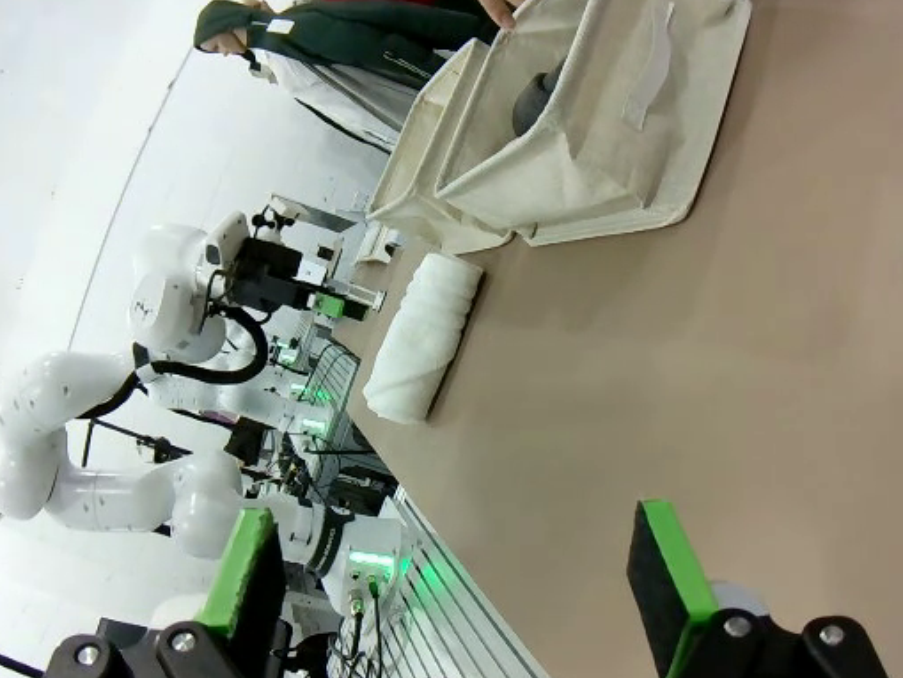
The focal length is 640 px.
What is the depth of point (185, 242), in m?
0.794
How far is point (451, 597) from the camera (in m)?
0.883
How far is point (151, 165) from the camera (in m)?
4.105
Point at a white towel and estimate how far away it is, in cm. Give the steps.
Location: (424, 332)
Edge pixels: (386, 418), (459, 259)
Span in the image = √((459 - 386)² + (418 - 259)²) = 175 px
Actual span ≈ 20.7 cm
Distance = focal length × actual span / span in the image = 640 × 20.7 / 175 = 75.7 cm
